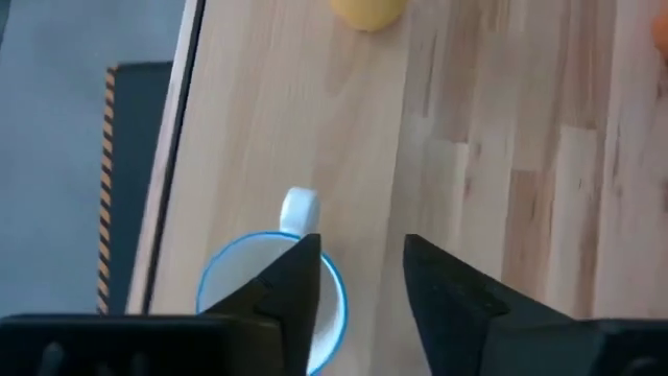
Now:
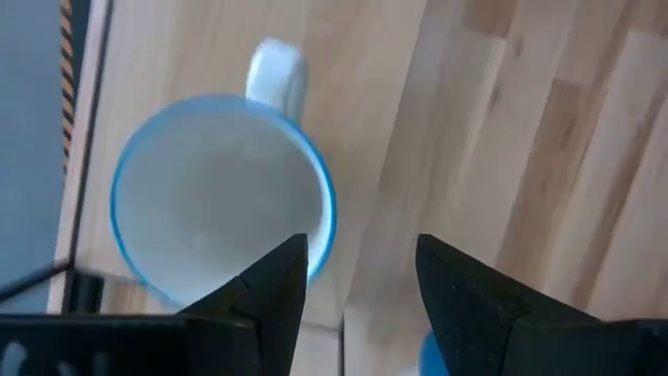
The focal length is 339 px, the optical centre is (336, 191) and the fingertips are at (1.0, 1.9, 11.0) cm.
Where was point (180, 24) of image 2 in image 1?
[224, 169]
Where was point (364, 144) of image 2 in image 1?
[366, 240]
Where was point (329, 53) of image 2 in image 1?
[333, 176]
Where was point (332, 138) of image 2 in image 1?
[340, 238]
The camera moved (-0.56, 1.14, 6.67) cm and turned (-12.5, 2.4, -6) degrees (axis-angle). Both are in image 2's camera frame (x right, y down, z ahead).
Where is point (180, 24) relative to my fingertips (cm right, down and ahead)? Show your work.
Match in image 1: (224, 169)
Lens distortion: small
With the camera's turn undone = (224, 169) rotated by (12.5, -2.4, 6) degrees = (210, 78)
Parallax in y = 78 − 24 = 54 px
Pixels from centre = 78 − 191 = -113 px
Depth = (focal length × move down − pixels from centre × move ahead) / parallax = (339 × 1.14 − (-113) × 6.67) / 54 = (386.46 − (-753.71)) / 54 = 1140.17 / 54 = 21.1 cm
Right of the camera = (x − centre x) × depth / focal length = (180 − 336) × 21.1 / 339 = -9.7 cm
Down from the camera = (y − centre y) × depth / focal length = (24 − 191) × 21.1 / 339 = -10.4 cm
From the fingertips = (right, down, depth) − fingertips = (-9.7, -10.4, 21.1) − (1.0, 1.9, 11.0) = (-10.7, -12.3, 10.1) cm
Between the fingers? no
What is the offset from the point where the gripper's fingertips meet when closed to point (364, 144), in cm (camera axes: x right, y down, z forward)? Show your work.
Match in image 1: (366, 240)
Lens distortion: small
With the camera's turn undone = (366, 240) rotated by (12.5, -2.4, 6) degrees = (350, 168)
Parallax in y = 168 − 144 = 24 px
Pixels from centre = 168 − 191 = -23 px
Depth = (focal length × move down − pixels from centre × move ahead) / parallax = (339 × 1.14 − (-23) × 6.67) / 24 = (386.46 − (-153.41)) / 24 = 539.87 / 24 = 22.5 cm
Right of the camera = (x − centre x) × depth / focal length = (364 − 336) × 22.5 / 339 = 1.9 cm
Down from the camera = (y − centre y) × depth / focal length = (144 − 191) × 22.5 / 339 = -3.1 cm
From the fingertips = (right, down, depth) − fingertips = (1.9, -3.1, 22.5) − (1.0, 1.9, 11.0) = (0.9, -5.0, 11.5) cm
Between the fingers? no
